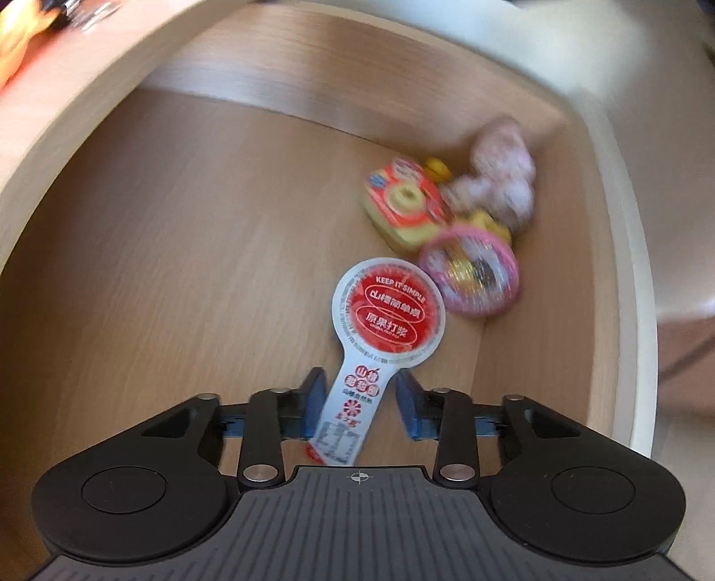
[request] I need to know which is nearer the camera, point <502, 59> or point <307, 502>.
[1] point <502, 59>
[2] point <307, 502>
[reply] [2]
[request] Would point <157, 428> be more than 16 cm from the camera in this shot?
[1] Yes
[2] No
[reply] [2]
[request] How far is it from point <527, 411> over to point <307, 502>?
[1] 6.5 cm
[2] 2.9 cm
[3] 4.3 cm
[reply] [1]
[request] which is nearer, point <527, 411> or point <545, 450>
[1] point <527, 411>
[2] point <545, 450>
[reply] [2]
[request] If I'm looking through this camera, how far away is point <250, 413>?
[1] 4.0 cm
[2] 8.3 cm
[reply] [2]
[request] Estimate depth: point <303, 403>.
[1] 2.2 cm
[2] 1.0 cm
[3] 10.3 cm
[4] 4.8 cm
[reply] [3]
